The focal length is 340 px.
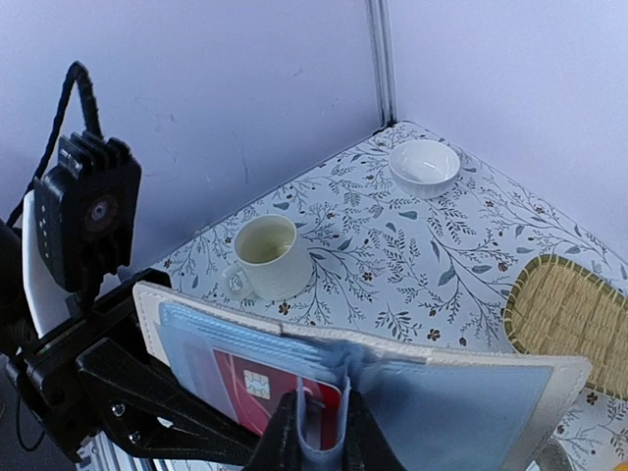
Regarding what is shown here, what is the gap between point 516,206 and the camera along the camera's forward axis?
1.631 ft

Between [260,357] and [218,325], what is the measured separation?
1.5 centimetres

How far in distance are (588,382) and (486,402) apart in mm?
347

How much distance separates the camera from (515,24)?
0.360 meters

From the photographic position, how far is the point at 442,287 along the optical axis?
17.17 inches

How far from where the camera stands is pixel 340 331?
92 millimetres

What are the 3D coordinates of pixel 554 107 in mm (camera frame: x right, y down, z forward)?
(358, -189, 386)

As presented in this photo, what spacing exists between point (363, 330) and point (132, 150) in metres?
0.464

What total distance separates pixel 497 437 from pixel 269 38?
1.987ft

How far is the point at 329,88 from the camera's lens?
0.640m

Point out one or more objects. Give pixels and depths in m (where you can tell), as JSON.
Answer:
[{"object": "white cup", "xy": [270, 255]}, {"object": "small white bowl", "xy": [424, 167], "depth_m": 0.556}, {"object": "red-pink credit card", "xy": [246, 381], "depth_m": 0.096}, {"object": "clear pocket leaf", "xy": [324, 443]}]

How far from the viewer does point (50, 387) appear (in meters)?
0.089

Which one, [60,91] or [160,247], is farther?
[160,247]

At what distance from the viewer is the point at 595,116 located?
0.331m

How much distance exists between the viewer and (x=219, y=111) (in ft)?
1.799

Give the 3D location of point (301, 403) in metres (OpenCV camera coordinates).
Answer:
(-0.004, 0.046, 0.082)

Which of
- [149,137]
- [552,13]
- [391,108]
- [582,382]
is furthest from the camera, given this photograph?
[391,108]

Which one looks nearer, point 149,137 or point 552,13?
point 552,13
